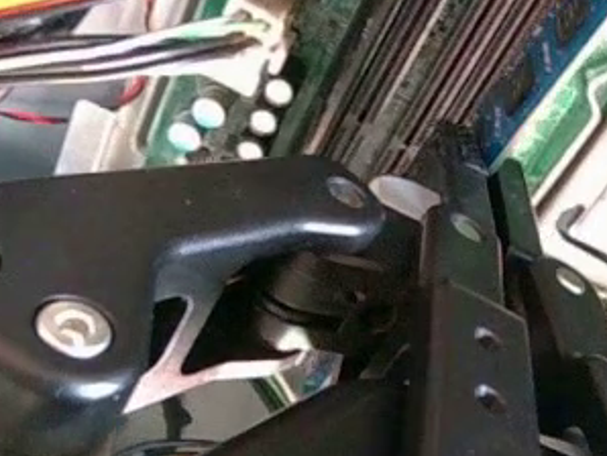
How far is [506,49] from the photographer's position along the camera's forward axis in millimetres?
175

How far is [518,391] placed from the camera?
88 mm

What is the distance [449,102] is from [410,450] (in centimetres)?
12.1

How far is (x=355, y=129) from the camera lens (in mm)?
192

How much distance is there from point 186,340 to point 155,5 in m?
0.113

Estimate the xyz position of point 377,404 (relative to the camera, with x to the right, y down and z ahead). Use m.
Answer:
(0.008, 0.019, 0.088)

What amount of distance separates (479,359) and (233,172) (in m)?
0.042

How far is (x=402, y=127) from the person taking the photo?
190 mm

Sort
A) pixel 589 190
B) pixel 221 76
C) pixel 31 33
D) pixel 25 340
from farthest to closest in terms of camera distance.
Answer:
pixel 589 190 → pixel 221 76 → pixel 31 33 → pixel 25 340

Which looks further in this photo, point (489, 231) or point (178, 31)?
point (178, 31)

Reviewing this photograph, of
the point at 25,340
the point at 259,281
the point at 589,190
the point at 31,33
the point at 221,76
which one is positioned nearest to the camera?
the point at 25,340

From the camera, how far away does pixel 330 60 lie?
186 millimetres

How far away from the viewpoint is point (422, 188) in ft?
0.461

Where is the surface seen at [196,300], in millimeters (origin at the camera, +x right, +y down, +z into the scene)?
(-13, 9, 102)

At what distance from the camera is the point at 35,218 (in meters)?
0.089

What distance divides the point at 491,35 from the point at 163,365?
0.108 m

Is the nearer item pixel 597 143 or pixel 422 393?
pixel 422 393

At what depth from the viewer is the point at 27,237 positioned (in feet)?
0.280

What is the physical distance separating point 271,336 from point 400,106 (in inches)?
3.44

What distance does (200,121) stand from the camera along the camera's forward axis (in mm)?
198

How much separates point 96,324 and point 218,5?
117 mm

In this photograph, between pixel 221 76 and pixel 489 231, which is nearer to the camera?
pixel 489 231

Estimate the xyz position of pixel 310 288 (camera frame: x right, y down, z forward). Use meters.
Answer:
(0.001, 0.008, 0.115)
